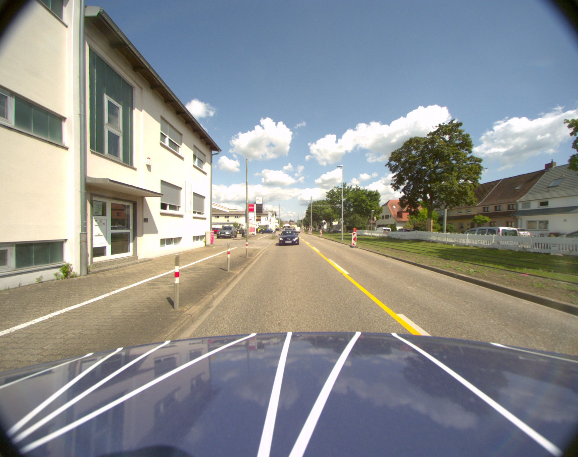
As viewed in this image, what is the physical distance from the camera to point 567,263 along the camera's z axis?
963 cm

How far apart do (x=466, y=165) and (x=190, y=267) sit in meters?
25.8

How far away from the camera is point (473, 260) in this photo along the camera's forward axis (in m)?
10.1

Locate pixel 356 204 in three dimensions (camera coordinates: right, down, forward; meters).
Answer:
(12.88, -5.10, 39.10)

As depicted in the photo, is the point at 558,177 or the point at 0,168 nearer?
the point at 0,168

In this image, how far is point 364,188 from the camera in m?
40.2

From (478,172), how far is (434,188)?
4.97 m

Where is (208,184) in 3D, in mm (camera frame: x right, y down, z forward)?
(-5987, -3383, 14825)

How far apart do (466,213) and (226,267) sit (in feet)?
153

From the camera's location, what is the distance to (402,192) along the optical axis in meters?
27.0

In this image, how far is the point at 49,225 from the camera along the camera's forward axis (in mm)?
5042

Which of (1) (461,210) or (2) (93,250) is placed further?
(1) (461,210)

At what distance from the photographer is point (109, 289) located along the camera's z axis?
5.01 m

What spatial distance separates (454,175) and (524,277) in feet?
54.6

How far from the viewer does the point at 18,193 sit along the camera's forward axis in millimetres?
4435

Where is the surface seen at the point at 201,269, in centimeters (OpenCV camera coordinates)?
(-333, 146, 766)

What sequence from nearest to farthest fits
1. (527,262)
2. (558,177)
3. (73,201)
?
1. (73,201)
2. (527,262)
3. (558,177)

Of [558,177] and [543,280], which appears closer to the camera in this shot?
[543,280]

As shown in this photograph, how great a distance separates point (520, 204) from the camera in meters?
29.1

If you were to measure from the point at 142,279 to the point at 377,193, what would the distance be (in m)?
39.9

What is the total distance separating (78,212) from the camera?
5.45 metres

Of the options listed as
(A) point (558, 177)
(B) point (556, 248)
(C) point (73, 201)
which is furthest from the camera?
(A) point (558, 177)

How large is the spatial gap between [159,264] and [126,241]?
1.55 m
